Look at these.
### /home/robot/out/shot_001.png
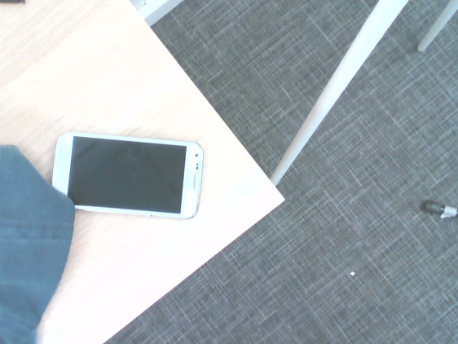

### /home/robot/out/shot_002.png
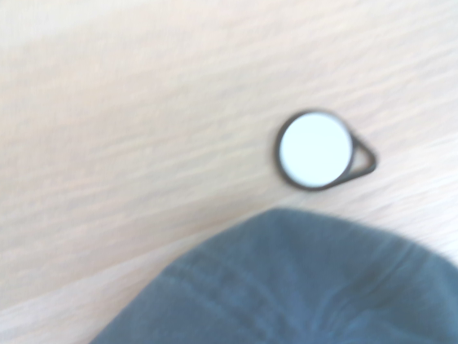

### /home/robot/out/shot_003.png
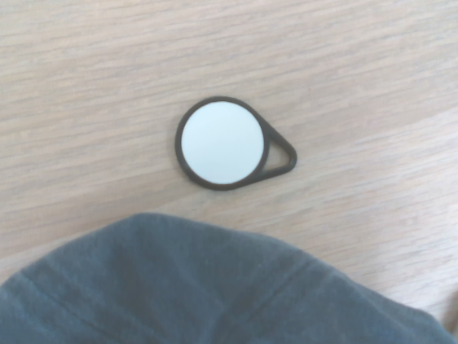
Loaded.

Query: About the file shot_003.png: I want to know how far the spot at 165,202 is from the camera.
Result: 0.181 m
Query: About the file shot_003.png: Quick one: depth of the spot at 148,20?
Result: 0.179 m
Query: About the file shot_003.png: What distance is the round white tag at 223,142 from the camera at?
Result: 0.178 m
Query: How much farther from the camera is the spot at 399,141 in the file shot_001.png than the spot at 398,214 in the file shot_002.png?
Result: 0.863 m
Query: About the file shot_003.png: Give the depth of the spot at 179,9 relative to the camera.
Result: 0.180 m
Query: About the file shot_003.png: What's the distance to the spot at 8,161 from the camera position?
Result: 0.176 m
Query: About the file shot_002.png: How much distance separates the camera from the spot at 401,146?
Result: 0.217 m
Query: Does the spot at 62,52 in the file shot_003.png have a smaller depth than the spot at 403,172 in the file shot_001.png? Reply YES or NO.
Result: YES
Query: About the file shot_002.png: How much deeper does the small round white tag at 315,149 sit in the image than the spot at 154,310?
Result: 0.051 m
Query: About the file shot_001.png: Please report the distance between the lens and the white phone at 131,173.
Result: 0.433 m
